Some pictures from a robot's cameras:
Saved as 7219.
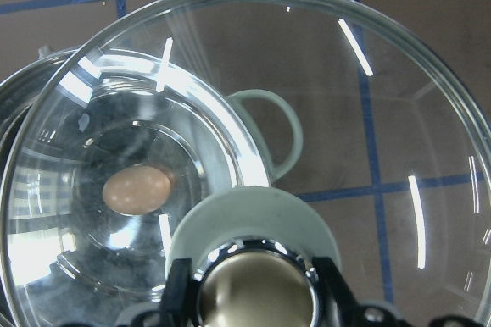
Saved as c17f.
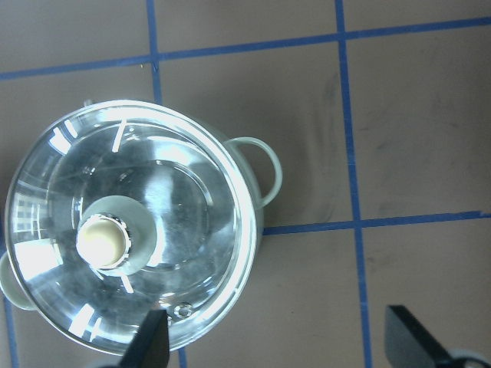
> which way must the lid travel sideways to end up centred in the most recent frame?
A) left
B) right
B
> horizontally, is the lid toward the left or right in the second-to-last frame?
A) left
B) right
B
